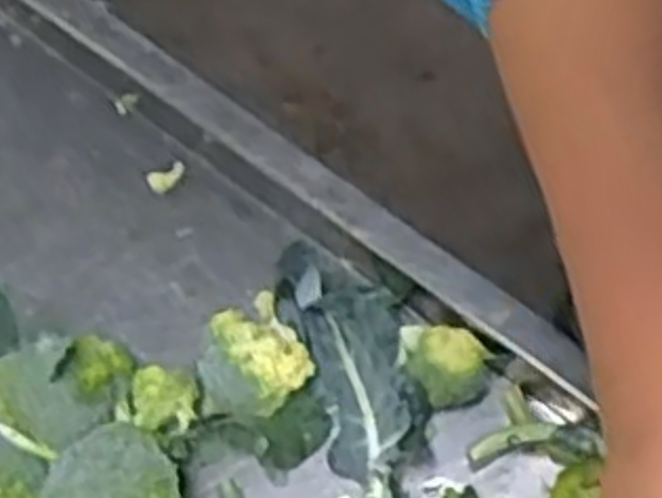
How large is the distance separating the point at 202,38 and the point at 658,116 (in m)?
1.311

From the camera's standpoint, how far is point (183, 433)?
59.2 centimetres

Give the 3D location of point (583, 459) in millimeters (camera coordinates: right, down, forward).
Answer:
(112, 93, 560)

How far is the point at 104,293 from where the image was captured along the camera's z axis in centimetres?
64.6

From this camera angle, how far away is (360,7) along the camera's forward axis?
63.19 inches

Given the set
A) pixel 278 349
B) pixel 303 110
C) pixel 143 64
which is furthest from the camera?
pixel 303 110

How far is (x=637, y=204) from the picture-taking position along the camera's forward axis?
308 mm

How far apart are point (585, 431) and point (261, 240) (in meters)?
0.192

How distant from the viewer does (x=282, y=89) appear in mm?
1584

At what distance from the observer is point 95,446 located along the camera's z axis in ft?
1.816

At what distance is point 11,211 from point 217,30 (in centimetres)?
96.0

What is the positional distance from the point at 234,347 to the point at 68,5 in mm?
204

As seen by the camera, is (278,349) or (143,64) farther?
(143,64)

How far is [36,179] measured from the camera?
670 millimetres

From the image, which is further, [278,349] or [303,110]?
[303,110]

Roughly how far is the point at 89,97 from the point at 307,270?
176 millimetres

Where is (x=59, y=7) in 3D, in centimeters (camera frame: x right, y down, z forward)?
(-13.6, -12.0, 66.8)

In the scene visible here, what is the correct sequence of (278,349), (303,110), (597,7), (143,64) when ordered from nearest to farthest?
1. (597,7)
2. (278,349)
3. (143,64)
4. (303,110)

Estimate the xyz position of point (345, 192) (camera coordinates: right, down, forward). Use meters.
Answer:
(0.007, -0.026, 0.609)

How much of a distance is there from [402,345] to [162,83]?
18.1cm

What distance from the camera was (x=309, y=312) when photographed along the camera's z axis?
0.596 m

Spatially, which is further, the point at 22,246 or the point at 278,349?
the point at 22,246

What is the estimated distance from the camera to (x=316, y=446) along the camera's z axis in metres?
0.608
